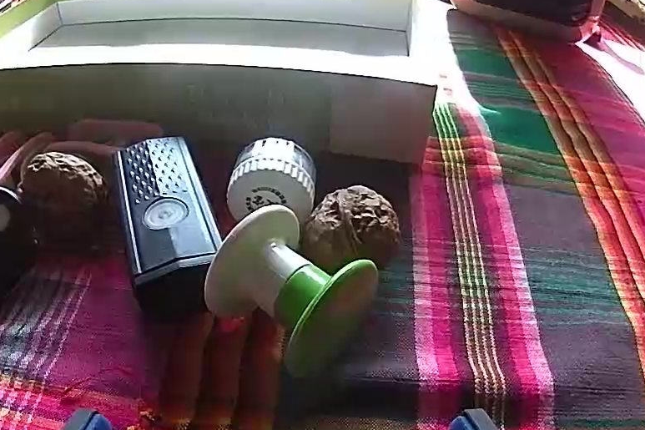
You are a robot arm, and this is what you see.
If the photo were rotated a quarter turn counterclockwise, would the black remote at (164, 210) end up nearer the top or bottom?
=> bottom
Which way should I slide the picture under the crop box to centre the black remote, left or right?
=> right
